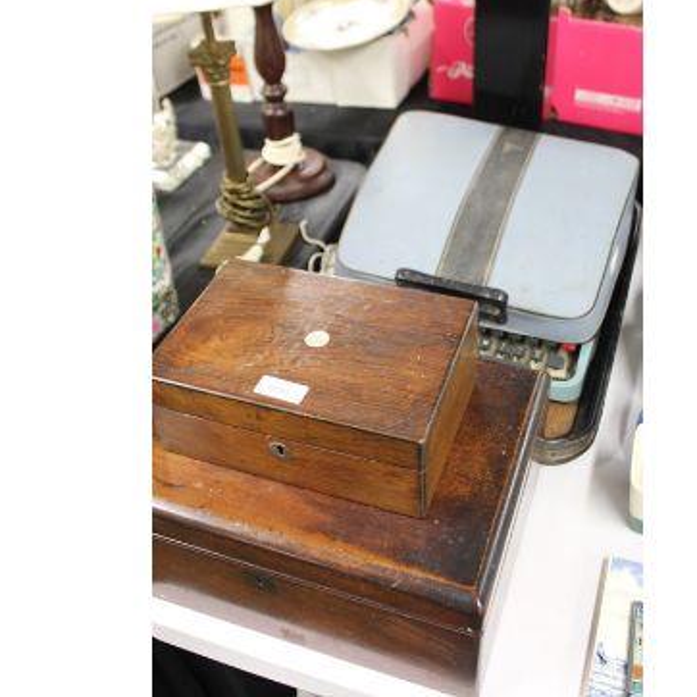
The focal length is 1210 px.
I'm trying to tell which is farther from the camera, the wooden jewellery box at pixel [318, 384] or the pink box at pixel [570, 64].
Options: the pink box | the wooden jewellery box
the pink box
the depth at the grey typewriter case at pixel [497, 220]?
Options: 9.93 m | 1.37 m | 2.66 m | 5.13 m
1.37 m
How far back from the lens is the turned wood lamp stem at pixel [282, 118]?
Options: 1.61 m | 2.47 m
1.61 m
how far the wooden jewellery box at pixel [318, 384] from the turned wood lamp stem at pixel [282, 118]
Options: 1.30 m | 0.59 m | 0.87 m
0.59 m
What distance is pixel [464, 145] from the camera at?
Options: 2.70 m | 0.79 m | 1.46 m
1.46 m
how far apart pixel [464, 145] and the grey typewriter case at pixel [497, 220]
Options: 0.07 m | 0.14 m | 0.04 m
0.14 m
